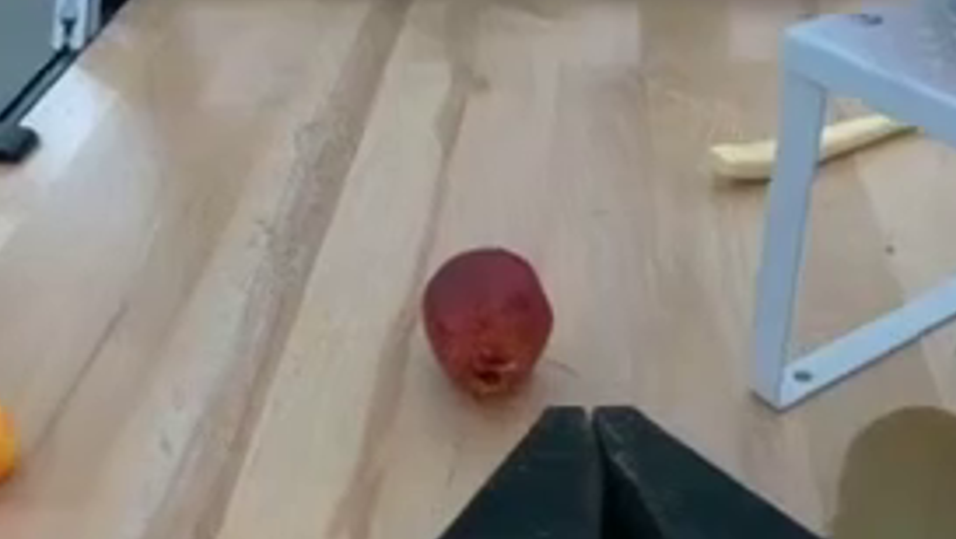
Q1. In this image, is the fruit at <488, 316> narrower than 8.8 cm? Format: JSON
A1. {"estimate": true}

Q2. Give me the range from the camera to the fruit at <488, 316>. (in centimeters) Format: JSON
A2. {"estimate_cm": 38}

